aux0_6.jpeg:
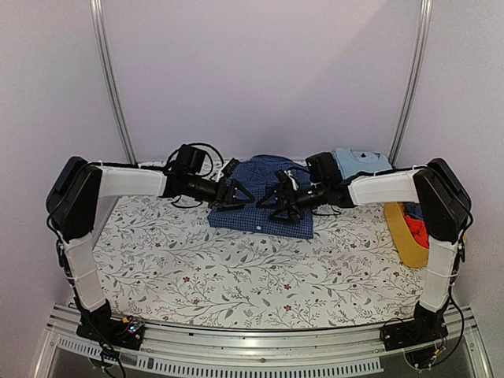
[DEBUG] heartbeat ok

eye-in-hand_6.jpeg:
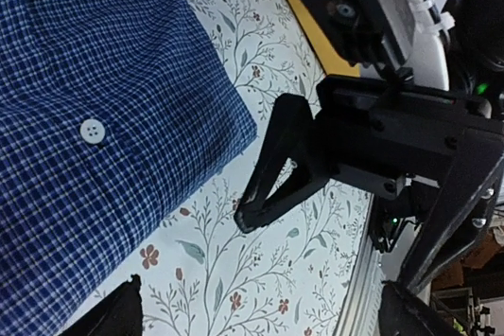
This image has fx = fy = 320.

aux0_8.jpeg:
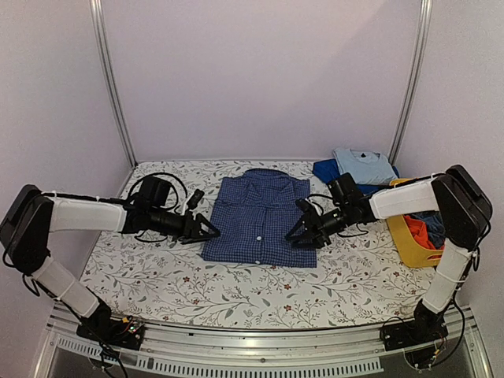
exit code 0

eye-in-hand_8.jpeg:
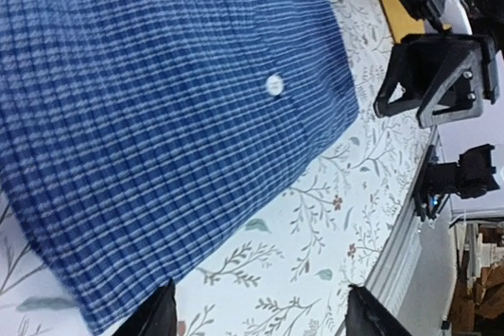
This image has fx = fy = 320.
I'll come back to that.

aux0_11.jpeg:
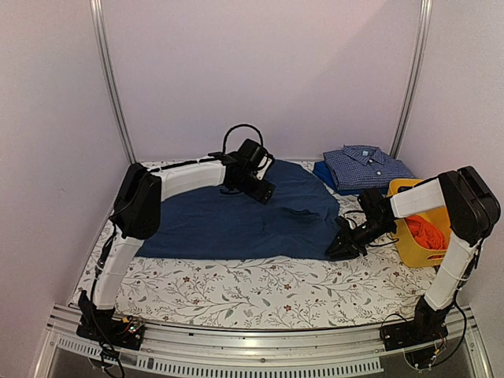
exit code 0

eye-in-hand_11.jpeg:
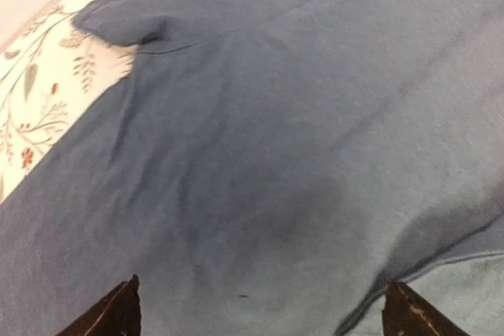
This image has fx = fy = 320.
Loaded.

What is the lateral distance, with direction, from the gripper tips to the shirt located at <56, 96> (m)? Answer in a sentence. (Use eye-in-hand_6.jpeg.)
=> Measured sideways from the fingers, the position of the shirt located at <56, 96> is 0.105 meters to the left.
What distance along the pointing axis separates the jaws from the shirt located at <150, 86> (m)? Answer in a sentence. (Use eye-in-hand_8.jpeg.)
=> The axial distance from the jaws to the shirt located at <150, 86> is 0.085 meters.
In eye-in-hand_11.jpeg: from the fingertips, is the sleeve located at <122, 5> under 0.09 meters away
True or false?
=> false
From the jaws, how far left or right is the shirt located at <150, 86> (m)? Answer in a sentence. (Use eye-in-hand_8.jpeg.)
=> The left/right displacement of the shirt located at <150, 86> relative to the tool tip is 0.055 meters to the left.
